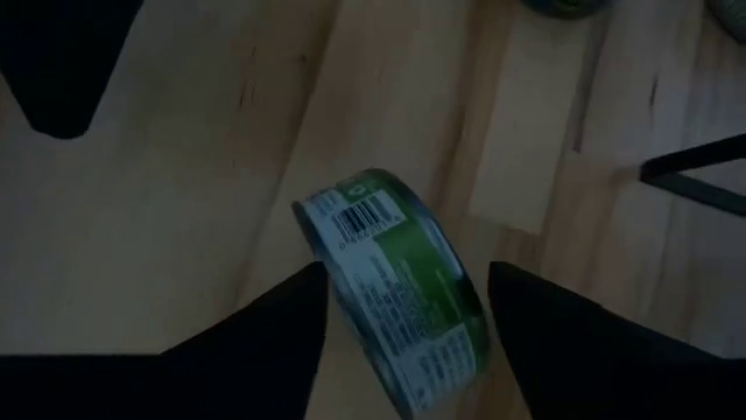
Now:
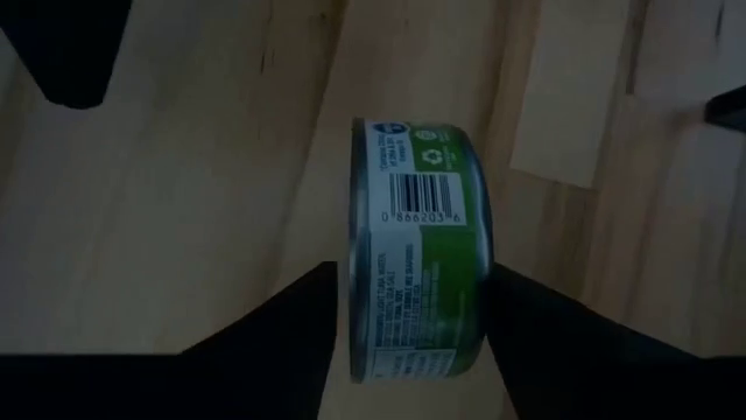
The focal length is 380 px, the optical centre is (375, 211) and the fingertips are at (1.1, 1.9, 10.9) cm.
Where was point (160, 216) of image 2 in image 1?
[135, 232]
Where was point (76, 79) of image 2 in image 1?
[64, 110]
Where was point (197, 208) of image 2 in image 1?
[173, 226]
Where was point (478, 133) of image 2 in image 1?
[439, 179]
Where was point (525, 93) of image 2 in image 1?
[483, 146]
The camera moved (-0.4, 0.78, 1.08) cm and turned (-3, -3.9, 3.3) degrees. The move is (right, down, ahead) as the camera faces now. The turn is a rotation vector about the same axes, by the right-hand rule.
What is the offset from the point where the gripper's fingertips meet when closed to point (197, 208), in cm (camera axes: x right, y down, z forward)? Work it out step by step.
Same point in image 1: (173, 226)
Lens distortion: small
Without the rotation = (173, 226) rotated by (3, 3.9, -3.3) degrees = (206, 216)
Shift in x = 206 - 197 = 9 px, too small to triangulate
Estimated depth ≈ 17.0 cm
Right of the camera = (x - centre x) · depth / focal length = (197 - 375) · 17.0 / 380 = -8.0 cm
Down from the camera = (y - centre y) · depth / focal length = (208 - 211) · 17.0 / 380 = -0.1 cm
Offset = (right, down, depth) - fingertips = (-8.0, -0.1, 17.0) - (1.1, 1.9, 10.9) = (-9.1, -2.0, 6.1) cm
Between the fingers? no
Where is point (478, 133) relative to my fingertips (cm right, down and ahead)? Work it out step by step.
Same point in image 1: (439, 179)
Lens distortion: small
Without the rotation = (439, 179) rotated by (3, 3.9, -3.3) degrees = (464, 154)
Shift in y = 154 - 133 = 21 px
Pixels from centre = 154 - 211 = -57 px
Depth = (focal length · move down - pixels from centre · move ahead) / shift = (380 · 0.78 - (-57) · 1.08) / 21 = (296.4 - (-61.56)) / 21 = 357.96 / 21 = 17.0 cm
Right of the camera = (x - centre x) · depth / focal length = (478 - 375) · 17.0 / 380 = 4.6 cm
Down from the camera = (y - centre y) · depth / focal length = (133 - 211) · 17.0 / 380 = -3.5 cm
Offset = (right, down, depth) - fingertips = (4.6, -3.5, 17.0) - (1.1, 1.9, 10.9) = (3.5, -5.4, 6.1) cm
Between the fingers? no
